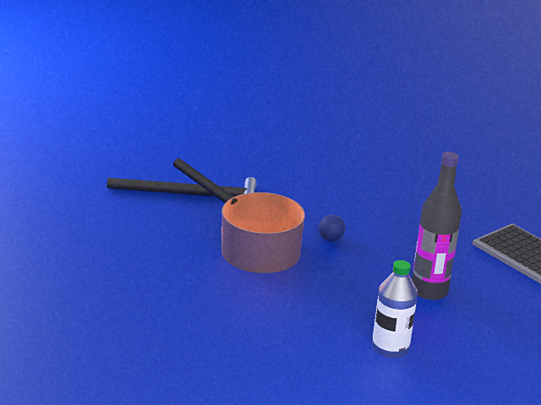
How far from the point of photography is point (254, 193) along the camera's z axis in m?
2.32

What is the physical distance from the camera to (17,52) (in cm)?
317.1

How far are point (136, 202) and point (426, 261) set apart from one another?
2.248 feet

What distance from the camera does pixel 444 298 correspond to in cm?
218.4

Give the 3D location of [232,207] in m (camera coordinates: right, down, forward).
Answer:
(-0.080, 0.010, 2.300)

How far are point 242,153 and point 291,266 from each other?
517 mm

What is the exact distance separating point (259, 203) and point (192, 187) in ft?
0.70

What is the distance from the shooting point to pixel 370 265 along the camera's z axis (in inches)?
89.59

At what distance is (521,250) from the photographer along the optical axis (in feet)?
7.65

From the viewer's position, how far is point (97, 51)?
3220mm

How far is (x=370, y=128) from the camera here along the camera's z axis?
2862mm

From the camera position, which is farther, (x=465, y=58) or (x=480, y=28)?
(x=480, y=28)

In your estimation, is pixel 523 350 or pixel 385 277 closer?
pixel 523 350

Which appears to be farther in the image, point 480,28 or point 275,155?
point 480,28

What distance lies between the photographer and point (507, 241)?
2.36m

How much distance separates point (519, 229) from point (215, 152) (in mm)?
756

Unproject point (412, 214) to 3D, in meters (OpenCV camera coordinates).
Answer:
(0.320, 0.028, 2.474)
